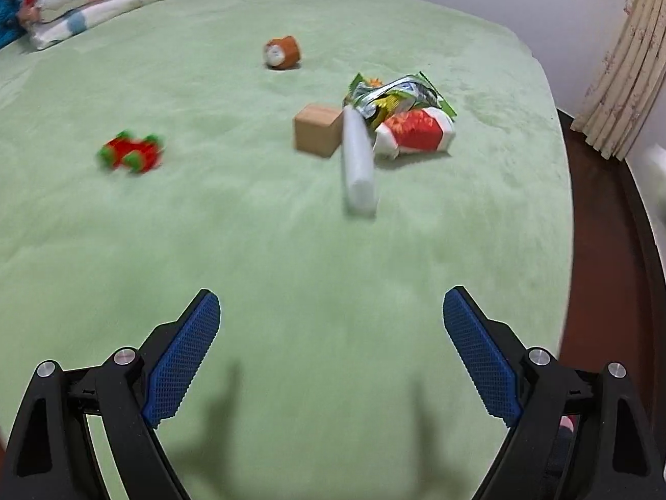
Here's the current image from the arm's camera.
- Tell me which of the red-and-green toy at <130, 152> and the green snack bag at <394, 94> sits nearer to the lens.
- The red-and-green toy is the nearer one.
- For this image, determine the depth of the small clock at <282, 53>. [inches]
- Looks like 15.9 inches.
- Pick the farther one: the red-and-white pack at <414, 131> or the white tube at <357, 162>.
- It's the red-and-white pack.
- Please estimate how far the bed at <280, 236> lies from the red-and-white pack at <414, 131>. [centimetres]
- It comes to 14.5 centimetres.
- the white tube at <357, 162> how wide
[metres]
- Probably around 0.023 metres.
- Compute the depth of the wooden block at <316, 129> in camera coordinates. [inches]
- Close to 10.2 inches.
